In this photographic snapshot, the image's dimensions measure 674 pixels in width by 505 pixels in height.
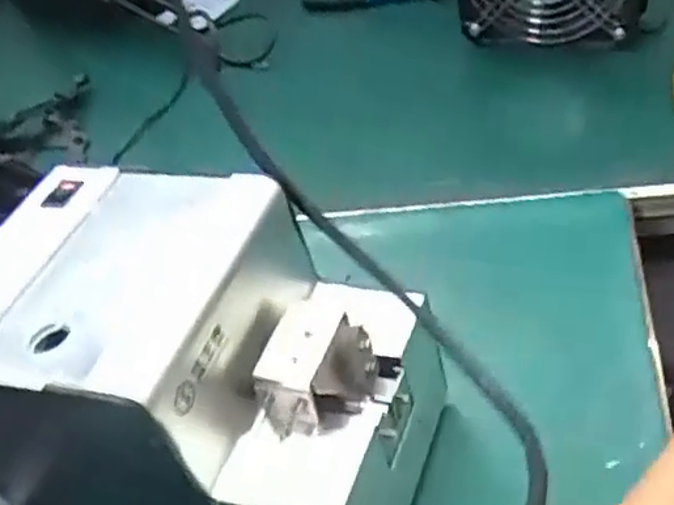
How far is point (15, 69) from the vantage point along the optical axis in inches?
39.89

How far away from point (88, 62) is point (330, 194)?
0.976ft

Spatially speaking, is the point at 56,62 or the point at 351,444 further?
the point at 56,62

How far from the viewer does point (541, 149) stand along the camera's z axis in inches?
30.08

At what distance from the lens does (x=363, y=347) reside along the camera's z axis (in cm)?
35.1

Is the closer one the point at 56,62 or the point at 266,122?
the point at 266,122

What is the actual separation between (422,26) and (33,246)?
0.474m

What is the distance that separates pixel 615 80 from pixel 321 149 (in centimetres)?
28.8

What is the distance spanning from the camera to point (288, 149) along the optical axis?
0.820 meters

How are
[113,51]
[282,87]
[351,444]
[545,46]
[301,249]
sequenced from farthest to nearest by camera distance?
[113,51] > [282,87] > [545,46] > [301,249] > [351,444]

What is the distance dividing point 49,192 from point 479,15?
0.433 m

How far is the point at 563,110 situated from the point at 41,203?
18.99 inches

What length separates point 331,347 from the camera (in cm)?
34.6

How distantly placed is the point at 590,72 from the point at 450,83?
0.124 m

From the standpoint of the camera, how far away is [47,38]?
98.1 cm

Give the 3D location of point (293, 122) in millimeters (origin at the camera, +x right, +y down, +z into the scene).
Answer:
(-38, -123, 799)

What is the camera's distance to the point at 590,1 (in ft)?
2.067

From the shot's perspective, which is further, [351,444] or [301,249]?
[301,249]

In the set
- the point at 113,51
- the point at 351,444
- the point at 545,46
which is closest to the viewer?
the point at 351,444

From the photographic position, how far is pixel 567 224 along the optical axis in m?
0.545

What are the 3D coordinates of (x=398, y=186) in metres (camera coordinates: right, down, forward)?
(0.065, -0.066, 0.832)

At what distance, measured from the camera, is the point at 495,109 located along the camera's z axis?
0.736m

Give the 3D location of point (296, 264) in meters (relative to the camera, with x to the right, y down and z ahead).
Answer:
(-0.018, 0.007, 0.393)
